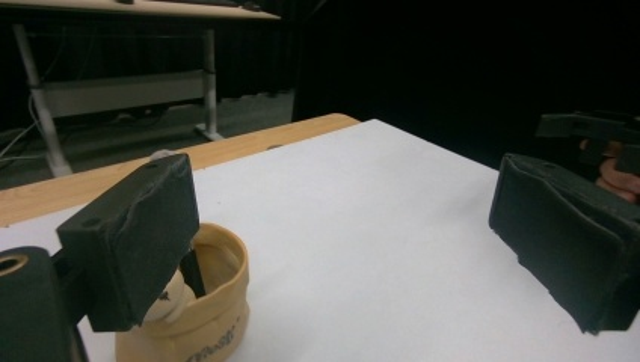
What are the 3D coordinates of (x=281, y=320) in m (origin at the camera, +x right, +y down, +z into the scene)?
(-0.030, 0.110, 0.259)

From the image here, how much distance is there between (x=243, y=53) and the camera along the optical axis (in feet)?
7.863

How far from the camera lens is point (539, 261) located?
0.077 meters

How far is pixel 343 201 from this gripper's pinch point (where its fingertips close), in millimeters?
308

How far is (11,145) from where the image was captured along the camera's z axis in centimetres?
152.9

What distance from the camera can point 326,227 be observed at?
36.9 cm

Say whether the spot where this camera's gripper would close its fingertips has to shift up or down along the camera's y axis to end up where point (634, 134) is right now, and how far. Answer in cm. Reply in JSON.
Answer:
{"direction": "up", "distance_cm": 4.9}

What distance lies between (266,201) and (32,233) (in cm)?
22.1

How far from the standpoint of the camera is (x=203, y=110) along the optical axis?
90.98 inches

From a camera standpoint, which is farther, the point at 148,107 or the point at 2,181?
the point at 148,107

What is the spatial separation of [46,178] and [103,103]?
41.3cm

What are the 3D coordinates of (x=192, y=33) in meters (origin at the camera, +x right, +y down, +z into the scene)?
(-0.710, -0.822, 1.814)

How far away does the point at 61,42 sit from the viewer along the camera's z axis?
1.516m

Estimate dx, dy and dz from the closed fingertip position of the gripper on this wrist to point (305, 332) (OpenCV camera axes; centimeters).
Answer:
(-2.1, 11.5, 14.1)

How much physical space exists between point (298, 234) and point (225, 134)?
179.0 cm

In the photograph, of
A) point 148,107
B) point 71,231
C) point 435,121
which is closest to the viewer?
point 71,231

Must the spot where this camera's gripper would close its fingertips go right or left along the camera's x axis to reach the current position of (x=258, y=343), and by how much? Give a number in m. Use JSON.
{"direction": "left", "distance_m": 0.055}

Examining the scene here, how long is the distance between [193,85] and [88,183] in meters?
1.535

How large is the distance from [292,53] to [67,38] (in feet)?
5.082

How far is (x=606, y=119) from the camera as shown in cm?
34.6

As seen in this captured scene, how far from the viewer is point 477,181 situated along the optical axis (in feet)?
1.723

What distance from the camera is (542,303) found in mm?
316

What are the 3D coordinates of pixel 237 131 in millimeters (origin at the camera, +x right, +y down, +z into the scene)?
(-524, -315, 2090)

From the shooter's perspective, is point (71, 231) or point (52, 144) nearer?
point (71, 231)

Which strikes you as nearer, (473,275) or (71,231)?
(71,231)

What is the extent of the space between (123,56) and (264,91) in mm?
1172

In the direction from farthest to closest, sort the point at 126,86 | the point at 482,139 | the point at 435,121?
the point at 126,86 > the point at 435,121 > the point at 482,139
